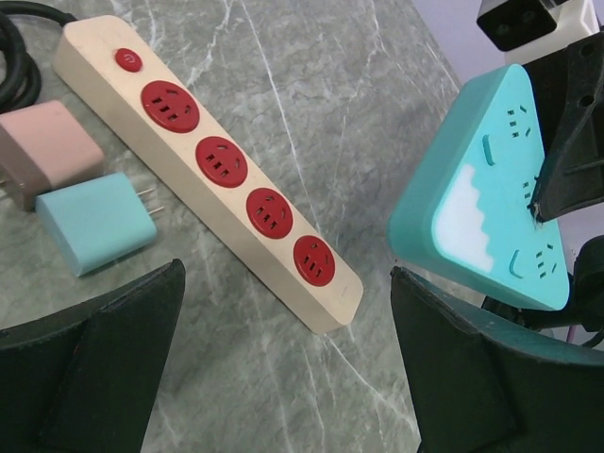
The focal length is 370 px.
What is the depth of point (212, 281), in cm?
23.9
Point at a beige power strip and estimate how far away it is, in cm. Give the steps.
Position in the image: (104, 60)
Opposite edges: (68, 24), (353, 315)
Size in pixels = sqrt((353 - 68)^2 + (315 - 24)^2) = 407 px
Physical size: about 24.6 cm
Depth = focal length * physical size / size in pixels = 370 * 24.6 / 407 = 22.4 cm
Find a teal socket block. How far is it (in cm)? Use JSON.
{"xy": [462, 224], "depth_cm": 17.8}
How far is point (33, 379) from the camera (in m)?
0.067
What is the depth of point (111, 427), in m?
0.095
